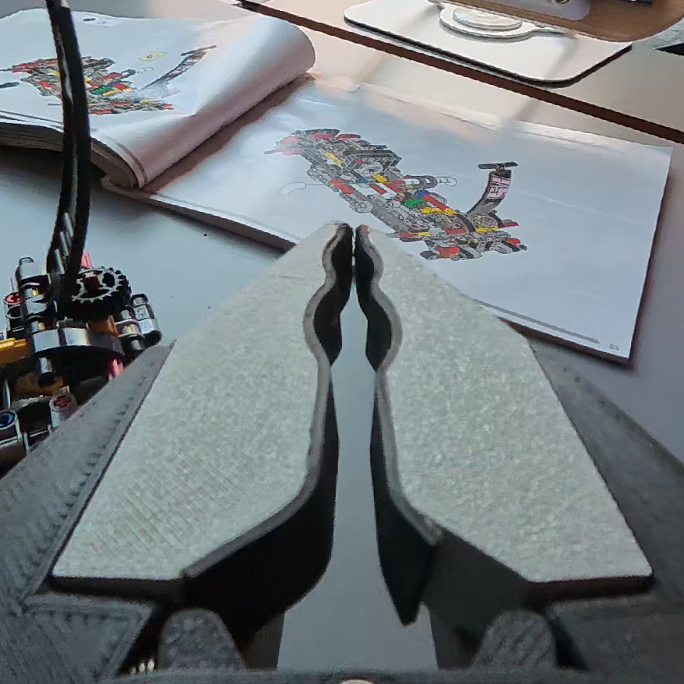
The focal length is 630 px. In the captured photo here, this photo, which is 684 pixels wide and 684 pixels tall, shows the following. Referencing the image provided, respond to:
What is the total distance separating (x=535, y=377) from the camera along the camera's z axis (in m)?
0.091

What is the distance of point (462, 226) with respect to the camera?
0.313 meters

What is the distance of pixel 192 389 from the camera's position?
0.090 metres

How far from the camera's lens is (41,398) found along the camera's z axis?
0.198 metres

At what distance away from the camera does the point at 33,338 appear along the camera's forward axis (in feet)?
0.571

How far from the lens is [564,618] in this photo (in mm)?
64
